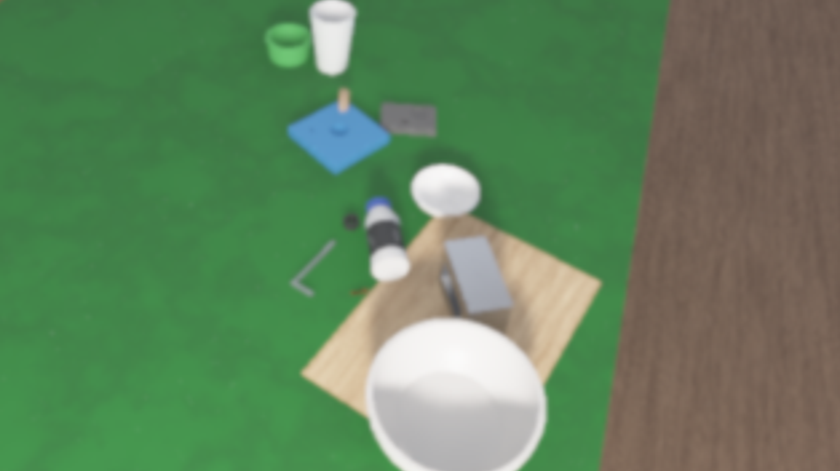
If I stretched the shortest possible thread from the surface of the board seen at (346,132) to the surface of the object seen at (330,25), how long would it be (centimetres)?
8 cm
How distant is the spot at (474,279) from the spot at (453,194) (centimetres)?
20 cm
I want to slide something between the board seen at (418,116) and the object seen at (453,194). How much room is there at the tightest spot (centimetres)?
9 cm
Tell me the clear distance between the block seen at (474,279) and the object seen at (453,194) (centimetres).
8 cm
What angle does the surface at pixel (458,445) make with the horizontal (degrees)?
0 degrees
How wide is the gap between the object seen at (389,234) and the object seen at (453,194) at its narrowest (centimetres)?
4 cm
